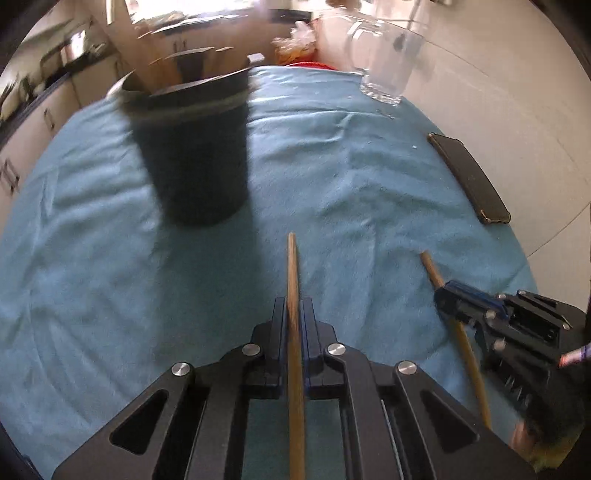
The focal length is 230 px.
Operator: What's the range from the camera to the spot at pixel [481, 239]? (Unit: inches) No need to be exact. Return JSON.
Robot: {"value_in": 7}
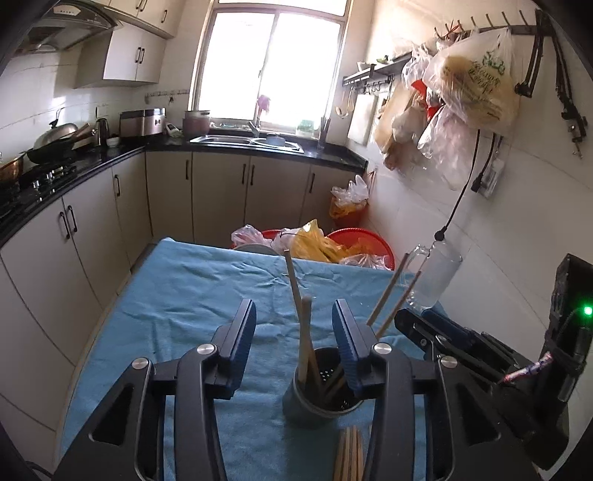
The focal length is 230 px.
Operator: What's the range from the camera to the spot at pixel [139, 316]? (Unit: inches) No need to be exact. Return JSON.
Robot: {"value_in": 12}
